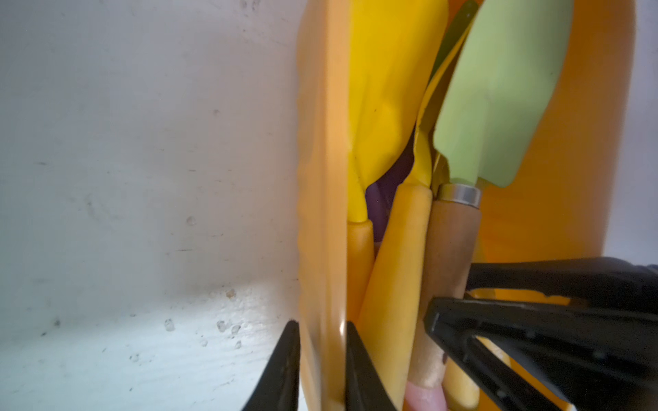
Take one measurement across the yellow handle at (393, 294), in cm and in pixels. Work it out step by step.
Actual size ≈ 2.5 cm
Edges: (366, 290), (418, 298)
Apparent size = √((418 - 366)² + (298 - 290)²) = 53 px
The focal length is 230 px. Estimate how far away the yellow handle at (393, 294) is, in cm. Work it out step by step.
Distance = focal length · actual size / apparent size = 230 · 2.5 / 53 = 10.8 cm
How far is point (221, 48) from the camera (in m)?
0.101
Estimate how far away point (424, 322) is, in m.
0.118
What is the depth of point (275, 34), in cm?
10.8
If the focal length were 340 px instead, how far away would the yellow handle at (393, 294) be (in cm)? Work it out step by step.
Distance = focal length · actual size / apparent size = 340 · 2.5 / 53 = 16.0 cm
